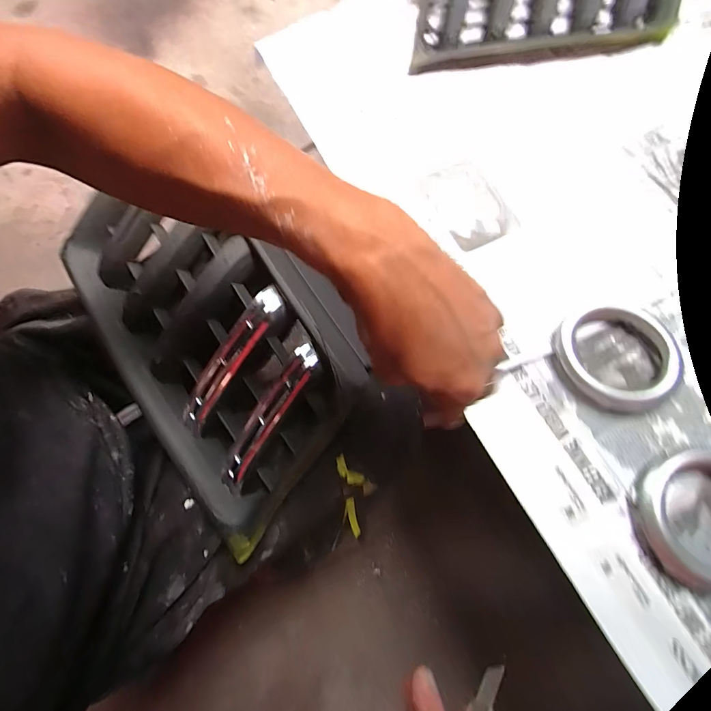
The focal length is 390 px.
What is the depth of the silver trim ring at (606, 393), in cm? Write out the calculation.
Edge pixels: (552, 355), (682, 355)
Actual size ~ 12.1 cm
Size in the image = 682 - 552 = 130 px
Distance from the camera = focal length * actual size / size in the image = 390 * 12.1 / 130 = 36.3 cm
